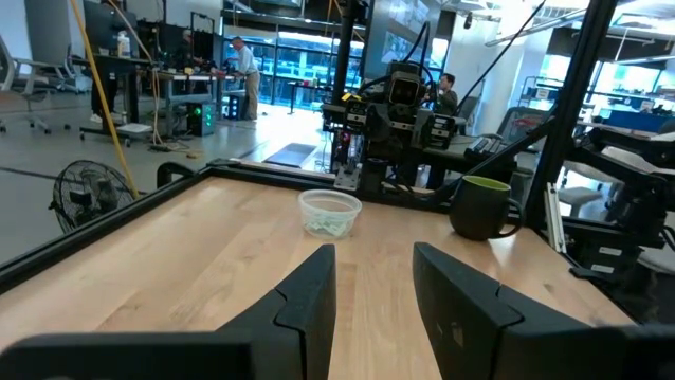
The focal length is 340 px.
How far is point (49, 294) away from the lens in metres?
0.351

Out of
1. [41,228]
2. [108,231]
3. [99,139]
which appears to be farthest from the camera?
[99,139]

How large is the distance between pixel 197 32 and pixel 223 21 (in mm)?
557

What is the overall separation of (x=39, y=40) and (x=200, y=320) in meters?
5.928

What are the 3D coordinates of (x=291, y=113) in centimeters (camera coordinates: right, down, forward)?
(-68.0, -112.2, 507.3)

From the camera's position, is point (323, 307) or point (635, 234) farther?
point (635, 234)

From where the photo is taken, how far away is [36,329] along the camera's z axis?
30.6cm

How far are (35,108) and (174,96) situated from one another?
82.74 inches

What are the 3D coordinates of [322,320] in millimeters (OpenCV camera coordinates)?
(-3, 29, 77)

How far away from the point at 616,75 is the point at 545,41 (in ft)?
3.298

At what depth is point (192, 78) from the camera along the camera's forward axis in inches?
173.67

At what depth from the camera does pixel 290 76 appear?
5.014 m

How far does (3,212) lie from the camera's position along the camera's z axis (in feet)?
7.369

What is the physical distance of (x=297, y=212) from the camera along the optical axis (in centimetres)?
65.6

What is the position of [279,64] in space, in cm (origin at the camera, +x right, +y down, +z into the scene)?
(-84.1, -183.2, 500.4)

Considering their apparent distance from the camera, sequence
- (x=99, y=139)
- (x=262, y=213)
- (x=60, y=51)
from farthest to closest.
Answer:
(x=60, y=51), (x=99, y=139), (x=262, y=213)

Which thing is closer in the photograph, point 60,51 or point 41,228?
point 41,228

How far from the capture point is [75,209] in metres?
1.658

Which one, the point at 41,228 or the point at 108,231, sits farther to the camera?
the point at 41,228

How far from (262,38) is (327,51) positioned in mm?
966

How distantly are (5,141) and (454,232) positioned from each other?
479.6cm

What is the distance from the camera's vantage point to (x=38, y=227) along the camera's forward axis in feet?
6.947

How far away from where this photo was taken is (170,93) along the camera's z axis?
4375 millimetres
